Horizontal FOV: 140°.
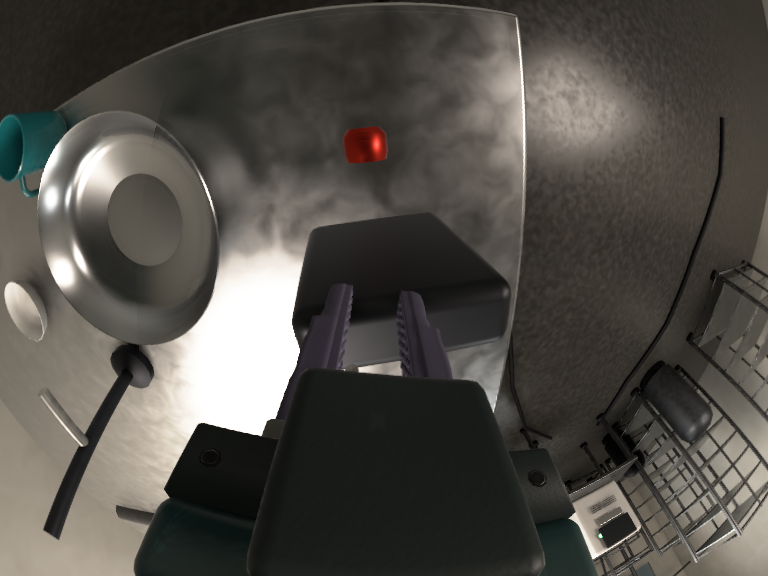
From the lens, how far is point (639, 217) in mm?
1512

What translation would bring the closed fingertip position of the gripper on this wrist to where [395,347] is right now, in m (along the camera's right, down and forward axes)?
(0.012, 0.028, 0.019)

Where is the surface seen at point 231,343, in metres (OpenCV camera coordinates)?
(-0.257, 0.094, 0.484)

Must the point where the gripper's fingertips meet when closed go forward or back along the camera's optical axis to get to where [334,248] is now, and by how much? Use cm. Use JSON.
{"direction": "forward", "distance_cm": 8.7}

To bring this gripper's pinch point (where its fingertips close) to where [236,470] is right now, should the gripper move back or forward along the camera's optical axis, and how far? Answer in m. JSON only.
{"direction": "back", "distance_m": 0.120}

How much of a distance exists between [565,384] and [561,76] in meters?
2.13

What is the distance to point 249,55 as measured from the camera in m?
0.29

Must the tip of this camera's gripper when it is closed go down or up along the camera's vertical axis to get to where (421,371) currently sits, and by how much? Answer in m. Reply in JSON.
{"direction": "down", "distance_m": 0.021}

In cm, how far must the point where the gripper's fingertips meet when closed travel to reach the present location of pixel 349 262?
6.7

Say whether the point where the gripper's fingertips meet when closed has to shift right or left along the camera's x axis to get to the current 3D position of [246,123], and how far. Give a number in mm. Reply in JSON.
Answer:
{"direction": "left", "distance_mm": 170}

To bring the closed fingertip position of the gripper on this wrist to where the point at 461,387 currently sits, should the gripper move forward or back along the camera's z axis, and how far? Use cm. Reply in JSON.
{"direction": "back", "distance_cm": 12.0}

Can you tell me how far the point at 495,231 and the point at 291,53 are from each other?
383mm

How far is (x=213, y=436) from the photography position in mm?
54

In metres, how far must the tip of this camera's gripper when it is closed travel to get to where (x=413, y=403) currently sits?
0.12

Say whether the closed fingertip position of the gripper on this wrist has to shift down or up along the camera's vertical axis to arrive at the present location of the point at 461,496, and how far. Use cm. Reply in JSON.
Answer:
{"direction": "down", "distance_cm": 1.6}

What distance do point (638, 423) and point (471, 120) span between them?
401.0cm

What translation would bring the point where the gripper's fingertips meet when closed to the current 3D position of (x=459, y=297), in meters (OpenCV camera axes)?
(0.049, -0.002, 0.012)

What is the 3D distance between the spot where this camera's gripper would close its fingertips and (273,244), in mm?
299

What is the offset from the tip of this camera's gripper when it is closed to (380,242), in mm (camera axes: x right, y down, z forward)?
(2, -45, 88)

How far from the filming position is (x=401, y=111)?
36.0cm
